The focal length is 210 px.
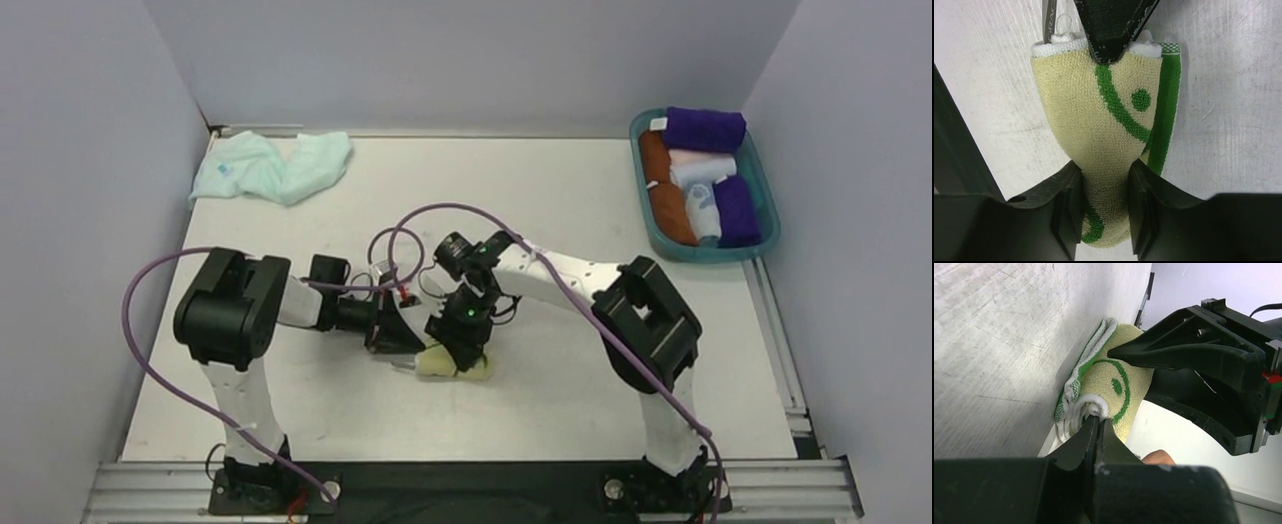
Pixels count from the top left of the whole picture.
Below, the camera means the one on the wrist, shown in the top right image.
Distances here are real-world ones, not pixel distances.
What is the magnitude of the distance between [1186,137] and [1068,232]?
9.5 centimetres

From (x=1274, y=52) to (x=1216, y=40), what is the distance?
1.11 inches

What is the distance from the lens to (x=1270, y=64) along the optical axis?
0.109 metres

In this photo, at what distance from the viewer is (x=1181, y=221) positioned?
4.7 centimetres

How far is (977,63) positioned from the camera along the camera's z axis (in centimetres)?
17.7

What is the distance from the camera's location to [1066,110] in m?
0.101

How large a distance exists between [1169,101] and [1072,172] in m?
0.069

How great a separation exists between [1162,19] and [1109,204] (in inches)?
4.17

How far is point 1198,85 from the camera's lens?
0.125 metres

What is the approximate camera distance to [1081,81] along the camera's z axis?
9.6 cm

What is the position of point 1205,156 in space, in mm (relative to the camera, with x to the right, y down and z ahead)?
(67, 18, 144)

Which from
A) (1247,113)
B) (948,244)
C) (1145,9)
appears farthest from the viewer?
(1247,113)

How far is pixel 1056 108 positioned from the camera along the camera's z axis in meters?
0.101

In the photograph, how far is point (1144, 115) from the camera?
4.24 inches

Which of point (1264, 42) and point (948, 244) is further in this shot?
point (1264, 42)

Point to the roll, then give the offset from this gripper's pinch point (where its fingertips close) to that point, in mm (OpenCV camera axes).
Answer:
[1097,114], offset (-2, -26, -49)

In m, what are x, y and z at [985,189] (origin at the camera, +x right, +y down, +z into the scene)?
(-0.151, 0.074, 0.264)

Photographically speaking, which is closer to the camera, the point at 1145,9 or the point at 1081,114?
the point at 1145,9
